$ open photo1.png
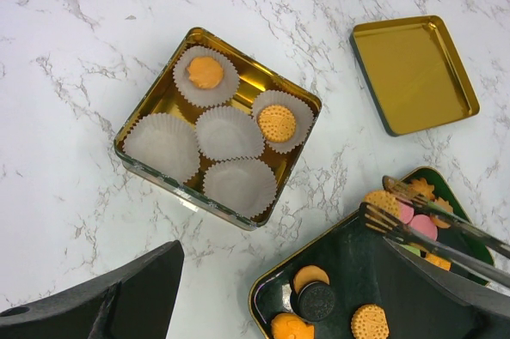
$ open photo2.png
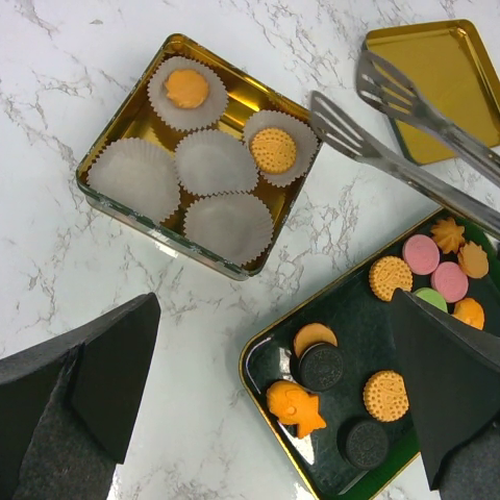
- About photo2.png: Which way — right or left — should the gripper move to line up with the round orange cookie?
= right
